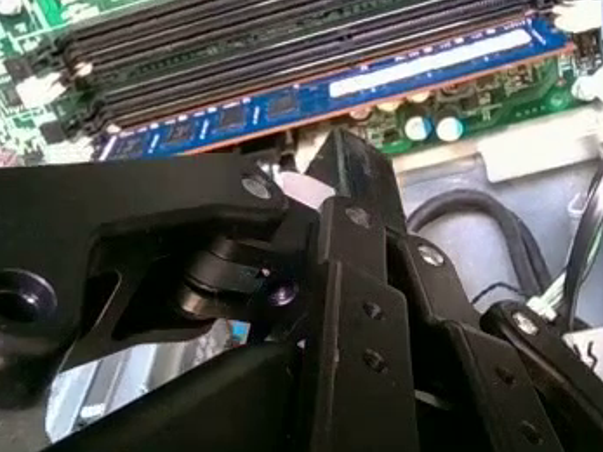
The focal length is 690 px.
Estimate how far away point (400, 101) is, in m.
0.20
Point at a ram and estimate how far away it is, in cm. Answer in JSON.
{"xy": [428, 77], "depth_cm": 17.7}
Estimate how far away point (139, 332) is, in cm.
10.1
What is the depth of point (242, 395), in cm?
7.7
